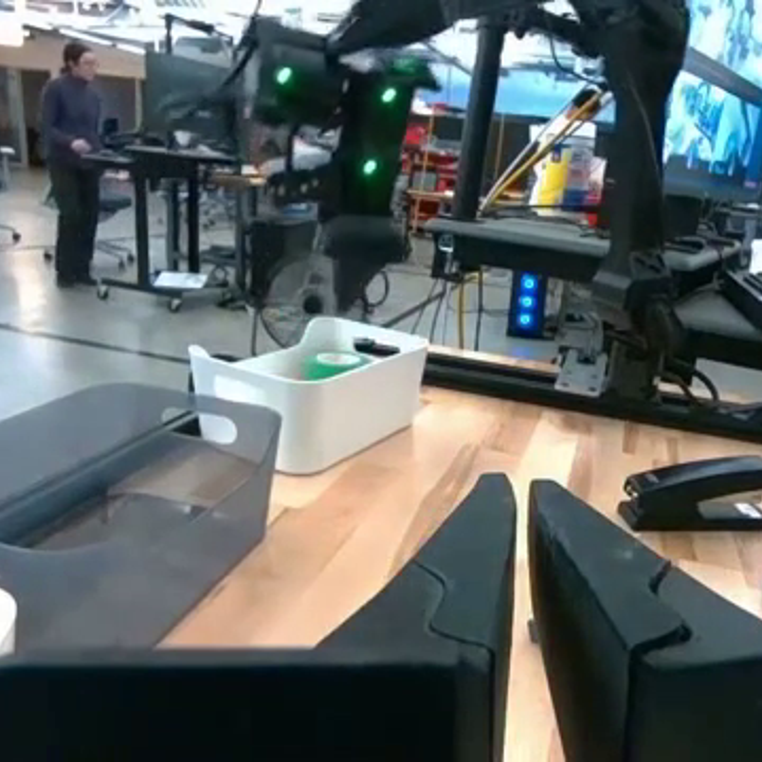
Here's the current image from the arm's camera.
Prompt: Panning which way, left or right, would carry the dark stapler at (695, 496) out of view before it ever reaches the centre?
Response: left

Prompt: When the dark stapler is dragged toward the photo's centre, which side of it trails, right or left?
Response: right

